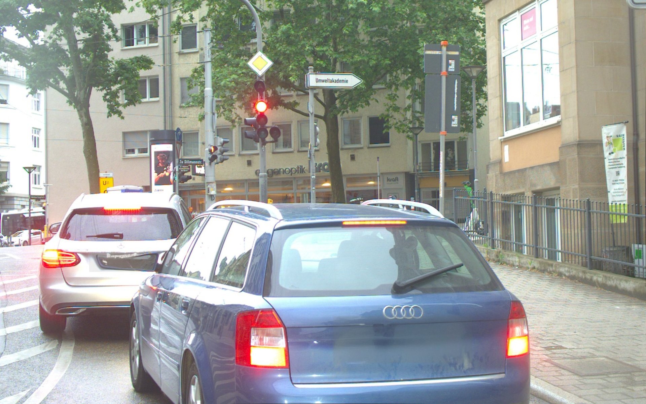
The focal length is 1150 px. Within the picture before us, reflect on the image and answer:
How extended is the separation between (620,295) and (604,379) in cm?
637

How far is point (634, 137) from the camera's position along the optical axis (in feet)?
55.4

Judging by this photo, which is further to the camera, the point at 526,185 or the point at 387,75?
the point at 387,75

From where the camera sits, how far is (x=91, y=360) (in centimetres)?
1053

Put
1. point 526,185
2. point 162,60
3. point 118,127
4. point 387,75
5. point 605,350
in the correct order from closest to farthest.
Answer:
point 605,350
point 526,185
point 387,75
point 162,60
point 118,127

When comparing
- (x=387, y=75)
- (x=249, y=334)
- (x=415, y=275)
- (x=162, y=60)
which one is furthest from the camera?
(x=162, y=60)

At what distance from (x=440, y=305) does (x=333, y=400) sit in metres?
0.69

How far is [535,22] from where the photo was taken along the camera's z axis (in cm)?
2009

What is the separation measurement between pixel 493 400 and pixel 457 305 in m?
0.49

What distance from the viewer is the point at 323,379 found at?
534 centimetres

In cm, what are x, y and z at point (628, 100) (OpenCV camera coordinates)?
(480, -151, 1798)

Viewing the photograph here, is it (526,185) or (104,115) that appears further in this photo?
(104,115)

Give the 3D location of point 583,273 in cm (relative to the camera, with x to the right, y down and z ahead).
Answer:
(370, 105, 1621)

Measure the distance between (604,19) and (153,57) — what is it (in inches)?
1544

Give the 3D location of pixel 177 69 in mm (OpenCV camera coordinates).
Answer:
(-7887, -6989, 63365)

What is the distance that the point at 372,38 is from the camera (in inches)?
1958

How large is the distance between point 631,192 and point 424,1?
31402mm

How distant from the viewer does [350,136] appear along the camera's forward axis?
58.2 m

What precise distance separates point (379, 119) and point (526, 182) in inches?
1488

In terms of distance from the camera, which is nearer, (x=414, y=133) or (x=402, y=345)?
(x=402, y=345)

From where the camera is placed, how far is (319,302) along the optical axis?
18.0 feet

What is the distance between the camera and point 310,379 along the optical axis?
17.5 feet

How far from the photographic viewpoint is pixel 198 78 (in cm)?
5159
